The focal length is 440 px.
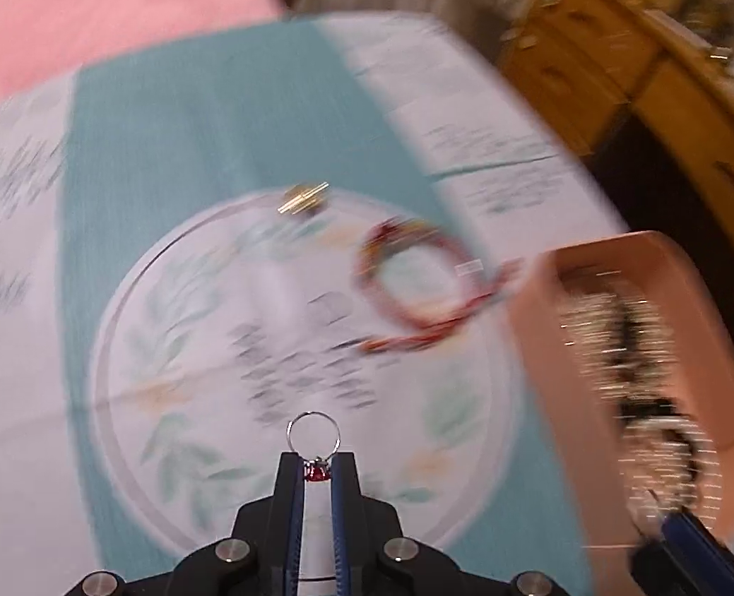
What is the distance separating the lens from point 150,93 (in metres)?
0.270

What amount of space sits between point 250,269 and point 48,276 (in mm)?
114

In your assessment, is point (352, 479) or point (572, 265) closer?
point (352, 479)

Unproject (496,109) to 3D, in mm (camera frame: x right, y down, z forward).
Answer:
(110, -157, 326)

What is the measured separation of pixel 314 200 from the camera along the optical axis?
0.236m

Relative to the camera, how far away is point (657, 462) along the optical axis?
0.193 metres

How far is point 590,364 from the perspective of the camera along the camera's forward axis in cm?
19.4

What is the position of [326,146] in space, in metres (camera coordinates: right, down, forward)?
(-0.024, -0.096, 0.263)

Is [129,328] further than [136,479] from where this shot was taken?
Yes

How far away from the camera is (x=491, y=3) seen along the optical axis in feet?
2.827

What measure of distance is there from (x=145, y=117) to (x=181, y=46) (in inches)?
4.24

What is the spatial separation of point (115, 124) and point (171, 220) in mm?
111

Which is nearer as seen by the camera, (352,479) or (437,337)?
(352,479)

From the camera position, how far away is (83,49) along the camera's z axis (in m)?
0.504

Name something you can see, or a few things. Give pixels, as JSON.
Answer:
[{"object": "red-stoned silver ring", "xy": [314, 443]}]

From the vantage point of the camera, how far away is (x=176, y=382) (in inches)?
6.90

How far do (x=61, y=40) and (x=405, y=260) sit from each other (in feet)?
2.497

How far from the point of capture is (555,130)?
2.857 feet
